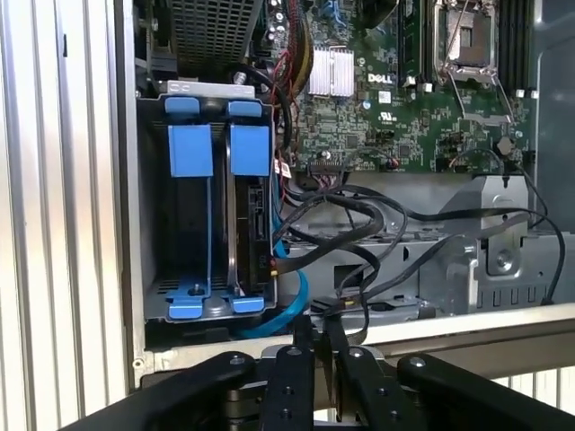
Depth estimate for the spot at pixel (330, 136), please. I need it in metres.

0.341 m

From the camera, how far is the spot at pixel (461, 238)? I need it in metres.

0.232 m

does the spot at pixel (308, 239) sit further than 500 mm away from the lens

No

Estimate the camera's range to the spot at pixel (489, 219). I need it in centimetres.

29.5 cm

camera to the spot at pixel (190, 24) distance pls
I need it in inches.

8.6 in

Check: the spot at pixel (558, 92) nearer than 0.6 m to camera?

Yes

